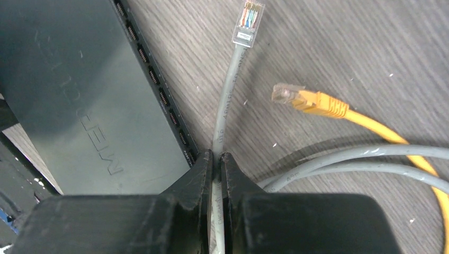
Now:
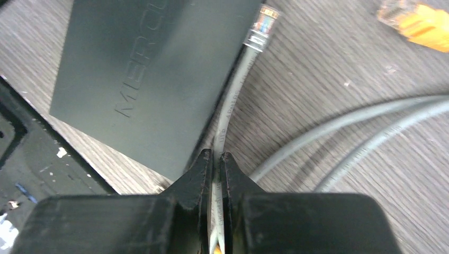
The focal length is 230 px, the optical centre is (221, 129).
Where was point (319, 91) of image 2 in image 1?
hidden
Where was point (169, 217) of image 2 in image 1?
on the gripper
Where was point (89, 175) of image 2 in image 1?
[17, 158]
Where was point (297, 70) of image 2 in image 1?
[203, 85]
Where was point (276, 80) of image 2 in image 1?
[184, 92]
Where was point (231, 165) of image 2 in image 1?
on the gripper
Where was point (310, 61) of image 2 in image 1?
[214, 78]
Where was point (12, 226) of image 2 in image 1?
out of view
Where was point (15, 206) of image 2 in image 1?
out of view
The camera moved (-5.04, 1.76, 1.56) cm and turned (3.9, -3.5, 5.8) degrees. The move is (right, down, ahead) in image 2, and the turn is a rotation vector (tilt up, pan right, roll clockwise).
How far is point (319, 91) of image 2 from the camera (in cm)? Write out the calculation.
In image 1: hidden, so can't triangulate
Depth ≈ 13.7 cm
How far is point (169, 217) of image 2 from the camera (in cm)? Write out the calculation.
In image 1: it moves with the camera, so can't triangulate
Depth ≈ 3.3 cm
